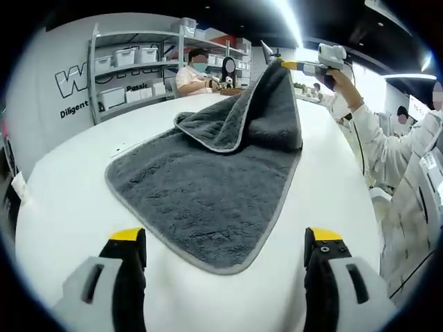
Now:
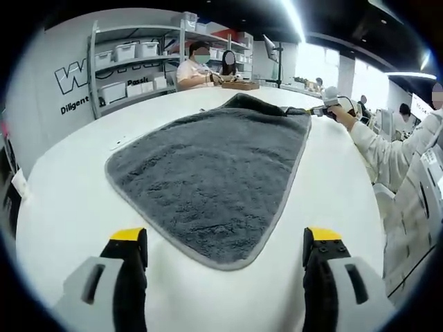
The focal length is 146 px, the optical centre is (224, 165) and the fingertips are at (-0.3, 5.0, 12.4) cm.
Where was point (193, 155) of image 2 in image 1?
[191, 164]
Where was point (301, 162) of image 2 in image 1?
[297, 169]
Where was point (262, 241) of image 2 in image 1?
[258, 246]
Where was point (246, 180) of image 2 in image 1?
[243, 189]
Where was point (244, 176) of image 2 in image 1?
[241, 185]
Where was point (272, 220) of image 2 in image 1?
[267, 226]
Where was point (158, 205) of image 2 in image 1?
[157, 213]
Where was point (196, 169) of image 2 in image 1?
[194, 177]
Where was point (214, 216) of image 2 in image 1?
[211, 223]
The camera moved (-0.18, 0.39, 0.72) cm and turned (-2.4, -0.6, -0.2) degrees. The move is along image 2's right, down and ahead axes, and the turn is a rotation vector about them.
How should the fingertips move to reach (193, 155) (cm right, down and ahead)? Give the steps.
In image 1: (191, 164)
Lens distortion: small
Corrected for the turn = (191, 164) rotated by (2.4, 0.6, 0.2) degrees = (193, 158)
Shift in y = 158 - 155 = 3 px, too small to triangulate
Depth ≈ 25.2 cm
Right of the camera = (x - centre x) * depth / focal length = (193 - 224) * 25.2 / 146 = -5.4 cm
Down from the camera = (y - centre y) * depth / focal length = (155 - 165) * 25.2 / 146 = -1.7 cm
Offset = (right, down, depth) - fingertips = (-5.4, -1.7, 25.2) - (-0.3, 5.0, 12.4) = (-5.1, -6.7, 12.8) cm
Would closing now pinch that exact spot? no
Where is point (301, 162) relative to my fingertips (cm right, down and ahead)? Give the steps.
In image 1: (297, 169)
Lens distortion: small
Corrected for the turn = (297, 169) rotated by (2.4, 0.6, 0.2) degrees = (299, 163)
Shift in x = 299 - 301 = -2 px, too small to triangulate
Depth ≈ 25.5 cm
Right of the camera ≈ 15.0 cm
Down from the camera ≈ -0.7 cm
Offset = (right, down, depth) - fingertips = (15.0, -0.7, 25.5) - (-0.3, 5.0, 12.4) = (15.3, -5.7, 13.1) cm
Would closing now pinch that exact spot? no
